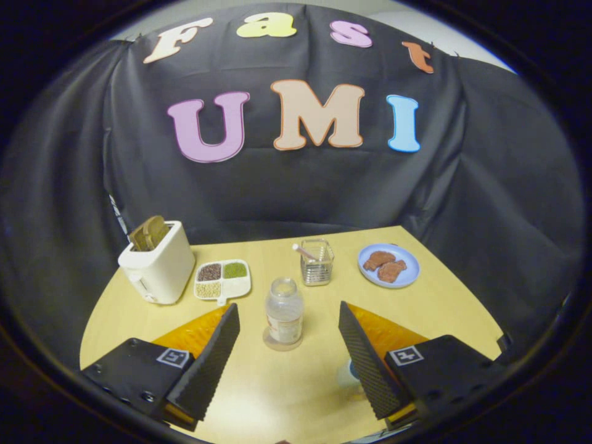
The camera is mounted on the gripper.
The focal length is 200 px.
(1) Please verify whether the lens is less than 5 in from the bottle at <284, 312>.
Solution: no
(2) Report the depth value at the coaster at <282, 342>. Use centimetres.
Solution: ~32.1 cm
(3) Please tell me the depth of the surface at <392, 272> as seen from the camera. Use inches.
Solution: ~19.9 in
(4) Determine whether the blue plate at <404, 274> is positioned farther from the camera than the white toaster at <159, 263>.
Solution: yes
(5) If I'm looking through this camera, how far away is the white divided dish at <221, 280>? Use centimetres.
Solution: ~49.0 cm
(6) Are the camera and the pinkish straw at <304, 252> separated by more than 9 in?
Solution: yes
